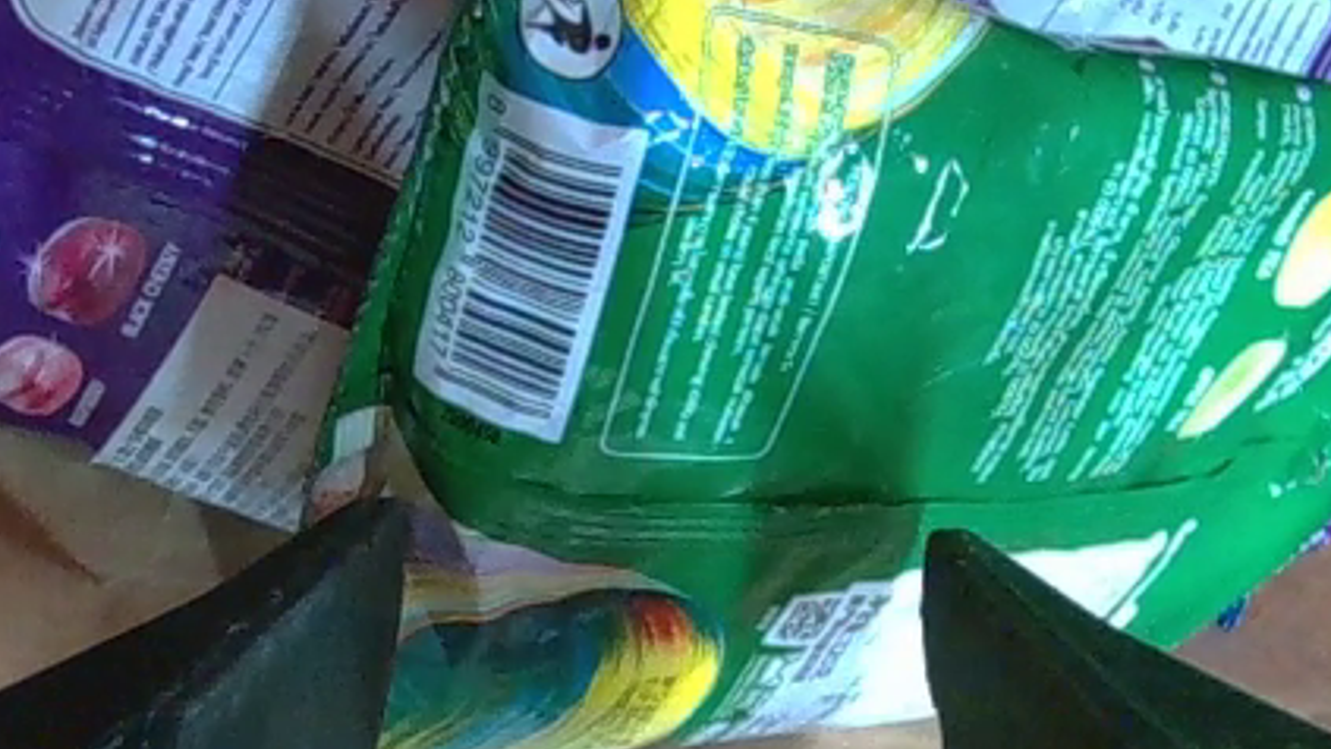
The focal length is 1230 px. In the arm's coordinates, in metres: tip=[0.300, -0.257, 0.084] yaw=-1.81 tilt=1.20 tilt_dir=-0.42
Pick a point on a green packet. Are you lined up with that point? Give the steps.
Green packet: at (785, 269)
Going straight down, the gripper lands at: (655, 545)
Error right in the picture ~ -0.003 m
Error up in the picture ~ 0.023 m
Picture right, in the arm's axes = (cos(yaw), sin(yaw)) = (cos(-1.81), sin(-1.81)) = (-0.237, -0.972)
Picture up, in the arm's axes = (-sin(yaw), cos(yaw)) = (0.972, -0.237)
Move = error right * picture right + error up * picture up = -0.003 * (-0.237, -0.972) + 0.023 * (0.972, -0.237) = (0.023, -0.003) m
Goal = tip + move = (0.300, -0.257) + (0.023, -0.003) = (0.323, -0.260) m
Length of the move = sqrt(0.023**2 + (-0.003)**2) = 0.023 m
Lined up (within 0.02 m)? 0.023 >= 0.02, so no
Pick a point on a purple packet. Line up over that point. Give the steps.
Purple packet: at (155, 121)
Going straight down, the gripper lands at: (655, 545)
Error right in the picture ~ -0.063 m
Error up in the picture ~ 0.038 m
Picture right, in the arm's axes = (cos(yaw), sin(yaw)) = (cos(-1.81), sin(-1.81)) = (-0.237, -0.972)
Picture up, in the arm's axes = (-sin(yaw), cos(yaw)) = (0.972, -0.237)
Move = error right * picture right + error up * picture up = -0.063 * (-0.237, -0.972) + 0.038 * (0.972, -0.237) = (0.052, 0.052) m
Goal = tip + move = (0.300, -0.257) + (0.052, 0.052) = (0.352, -0.205) m
Length of the move = sqrt(0.052**2 + 0.052**2) = 0.074 m
Lined up before moving (within 0.02 m)? 0.074 >= 0.02, so no
